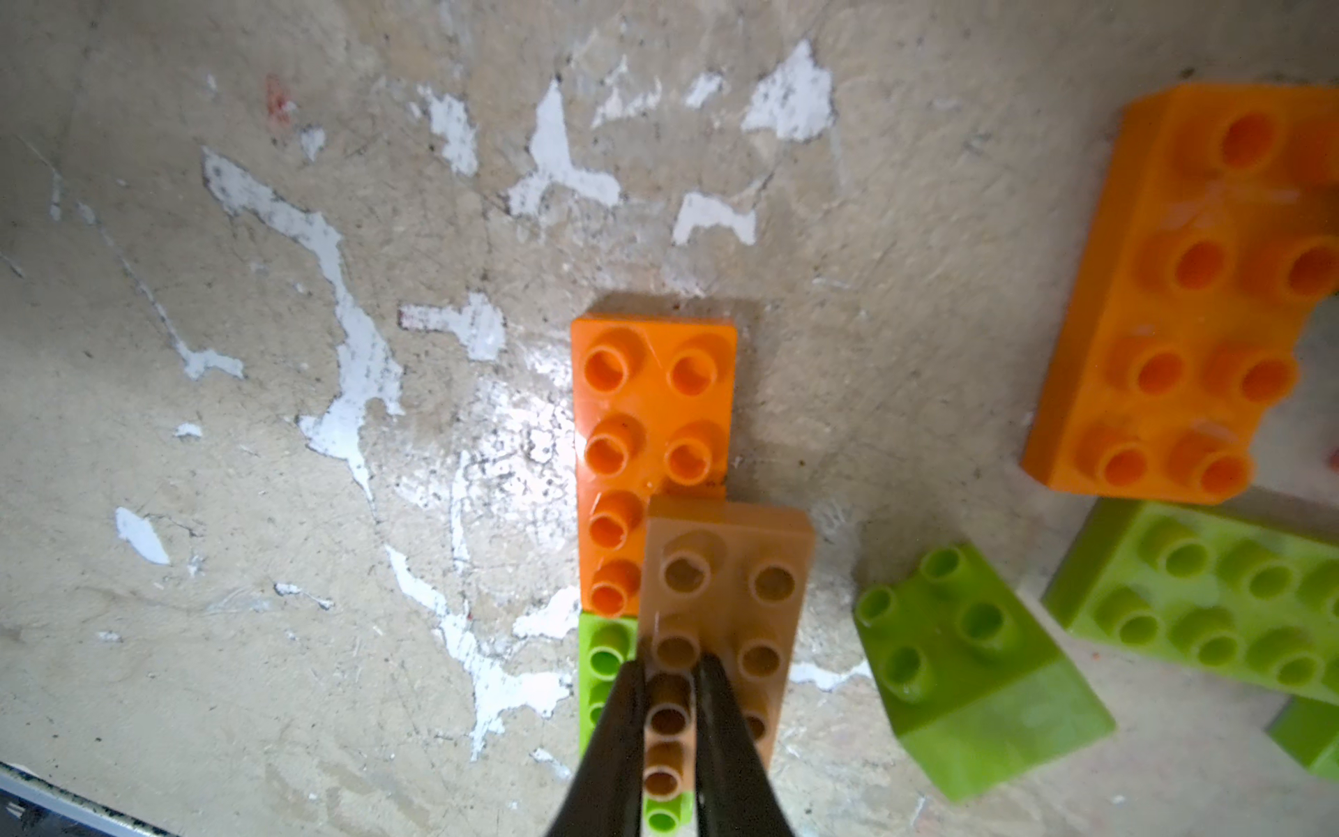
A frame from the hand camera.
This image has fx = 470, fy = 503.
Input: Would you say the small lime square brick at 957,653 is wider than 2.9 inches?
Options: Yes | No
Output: No
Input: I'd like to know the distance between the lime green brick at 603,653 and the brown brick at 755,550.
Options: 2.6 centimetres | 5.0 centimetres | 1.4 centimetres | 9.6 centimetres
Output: 5.0 centimetres
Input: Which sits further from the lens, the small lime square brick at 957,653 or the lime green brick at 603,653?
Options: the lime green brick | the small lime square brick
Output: the lime green brick
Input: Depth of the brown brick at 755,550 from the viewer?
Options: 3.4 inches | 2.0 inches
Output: 3.4 inches
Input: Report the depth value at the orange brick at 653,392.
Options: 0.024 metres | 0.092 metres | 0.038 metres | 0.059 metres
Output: 0.092 metres
